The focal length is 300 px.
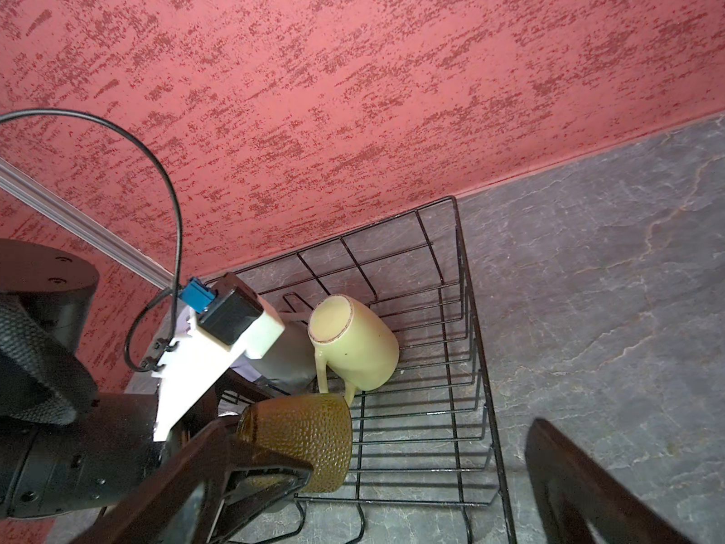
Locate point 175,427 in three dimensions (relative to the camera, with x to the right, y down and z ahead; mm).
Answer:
(-113, 87, 189)

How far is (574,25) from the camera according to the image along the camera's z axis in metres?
0.354

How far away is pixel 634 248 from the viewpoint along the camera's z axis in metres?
0.347

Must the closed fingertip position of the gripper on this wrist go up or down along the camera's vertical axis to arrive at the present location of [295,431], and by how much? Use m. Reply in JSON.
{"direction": "down", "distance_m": 0.066}

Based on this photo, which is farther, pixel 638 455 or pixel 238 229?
pixel 238 229

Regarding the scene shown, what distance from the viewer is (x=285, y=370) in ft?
1.306

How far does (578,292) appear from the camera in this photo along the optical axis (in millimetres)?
351

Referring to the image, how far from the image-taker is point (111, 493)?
17.4 centimetres

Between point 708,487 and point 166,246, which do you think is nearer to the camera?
point 708,487

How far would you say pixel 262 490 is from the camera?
0.212 m

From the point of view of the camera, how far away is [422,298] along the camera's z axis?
0.452 metres

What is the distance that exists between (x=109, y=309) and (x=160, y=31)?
613 millimetres

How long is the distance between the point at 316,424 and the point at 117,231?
2.534 feet

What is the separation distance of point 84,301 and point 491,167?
1.752 ft

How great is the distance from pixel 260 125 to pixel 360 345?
373 mm

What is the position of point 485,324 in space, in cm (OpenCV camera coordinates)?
(15.8, 6.2, 38.4)

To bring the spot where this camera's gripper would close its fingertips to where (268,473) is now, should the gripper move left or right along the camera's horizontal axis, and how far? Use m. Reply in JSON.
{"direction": "left", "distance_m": 0.064}

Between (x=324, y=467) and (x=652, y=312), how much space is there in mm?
352

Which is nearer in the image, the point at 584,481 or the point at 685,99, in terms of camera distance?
the point at 584,481

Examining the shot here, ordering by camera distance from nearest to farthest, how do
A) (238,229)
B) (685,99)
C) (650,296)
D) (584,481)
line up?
1. (584,481)
2. (650,296)
3. (685,99)
4. (238,229)

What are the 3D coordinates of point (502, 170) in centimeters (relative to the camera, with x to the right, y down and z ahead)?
(24.2, -16.3, 51.3)

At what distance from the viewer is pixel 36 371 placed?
144mm

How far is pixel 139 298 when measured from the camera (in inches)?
31.98

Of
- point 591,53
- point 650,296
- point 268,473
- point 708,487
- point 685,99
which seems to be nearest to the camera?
point 268,473

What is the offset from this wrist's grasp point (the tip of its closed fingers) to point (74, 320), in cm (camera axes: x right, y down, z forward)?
(-14.5, -2.7, 5.9)

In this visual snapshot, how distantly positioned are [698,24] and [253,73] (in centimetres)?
56.0

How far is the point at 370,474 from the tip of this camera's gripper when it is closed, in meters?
0.308
